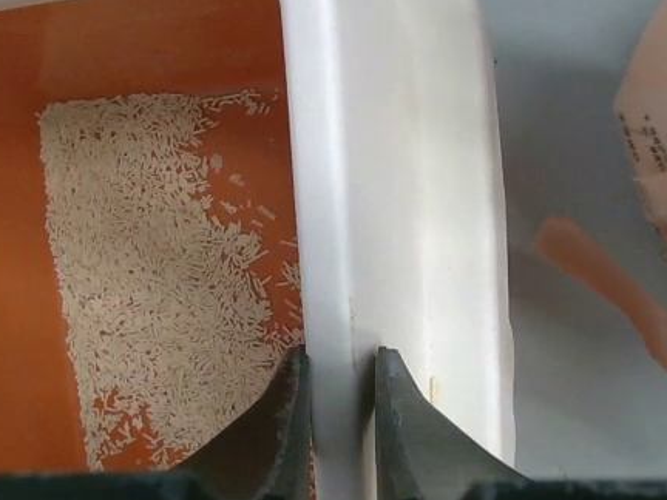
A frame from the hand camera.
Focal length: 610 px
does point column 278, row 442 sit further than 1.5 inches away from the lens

Yes.

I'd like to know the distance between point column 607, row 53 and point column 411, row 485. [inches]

9.4 inches.

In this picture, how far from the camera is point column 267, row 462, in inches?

3.0 inches.

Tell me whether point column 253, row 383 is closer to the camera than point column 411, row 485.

No.

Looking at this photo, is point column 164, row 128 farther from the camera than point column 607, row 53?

Yes.

